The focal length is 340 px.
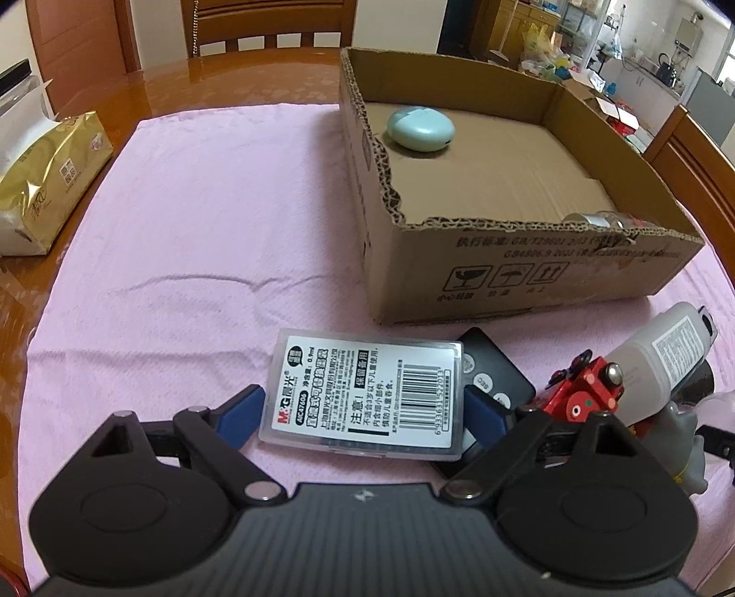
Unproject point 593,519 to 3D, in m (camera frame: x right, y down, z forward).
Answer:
(0.042, 0.038, 0.043)

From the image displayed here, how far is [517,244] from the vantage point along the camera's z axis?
13.1cm

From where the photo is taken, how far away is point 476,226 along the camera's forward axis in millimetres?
120

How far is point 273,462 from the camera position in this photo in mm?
137

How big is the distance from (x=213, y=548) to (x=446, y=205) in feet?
0.722

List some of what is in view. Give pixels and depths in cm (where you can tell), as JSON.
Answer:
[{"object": "red toy", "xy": [586, 395], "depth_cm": 12.0}, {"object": "mint oval case", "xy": [421, 127], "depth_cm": 23.4}, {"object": "cardboard box", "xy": [528, 270], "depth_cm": 15.1}, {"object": "pink cloth", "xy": [206, 229], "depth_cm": 20.5}, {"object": "flat clear plastic case", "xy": [365, 395]}, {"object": "white bottle", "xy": [661, 353]}]

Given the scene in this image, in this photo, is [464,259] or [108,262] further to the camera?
[108,262]

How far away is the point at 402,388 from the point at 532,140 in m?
0.310

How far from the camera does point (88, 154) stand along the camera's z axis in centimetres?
20.7

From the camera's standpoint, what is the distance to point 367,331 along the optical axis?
17.9 cm

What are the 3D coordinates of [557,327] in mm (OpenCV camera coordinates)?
(124, 12, 193)

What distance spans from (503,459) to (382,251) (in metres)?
0.095

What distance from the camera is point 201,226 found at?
0.205m

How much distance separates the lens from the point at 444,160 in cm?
24.8

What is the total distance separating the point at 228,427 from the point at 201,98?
14.77 inches

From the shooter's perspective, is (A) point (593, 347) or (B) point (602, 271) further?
(A) point (593, 347)

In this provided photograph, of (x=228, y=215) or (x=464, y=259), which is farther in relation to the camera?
(x=228, y=215)

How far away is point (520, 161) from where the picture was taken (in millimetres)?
269
